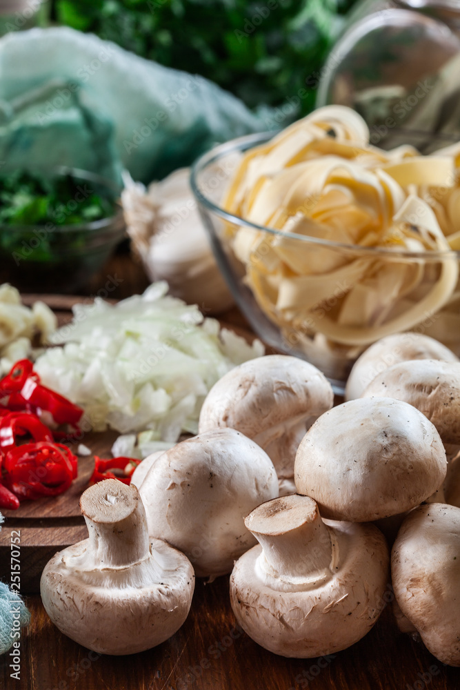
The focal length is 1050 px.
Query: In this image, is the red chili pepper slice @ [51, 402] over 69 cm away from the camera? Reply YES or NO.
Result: NO
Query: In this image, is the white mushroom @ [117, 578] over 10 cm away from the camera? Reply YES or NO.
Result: YES
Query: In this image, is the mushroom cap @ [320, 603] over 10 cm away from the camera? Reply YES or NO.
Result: YES
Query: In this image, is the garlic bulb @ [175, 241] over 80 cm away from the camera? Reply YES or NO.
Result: NO
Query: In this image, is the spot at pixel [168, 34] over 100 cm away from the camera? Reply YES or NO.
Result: NO
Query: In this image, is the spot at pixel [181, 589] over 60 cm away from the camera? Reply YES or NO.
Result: NO
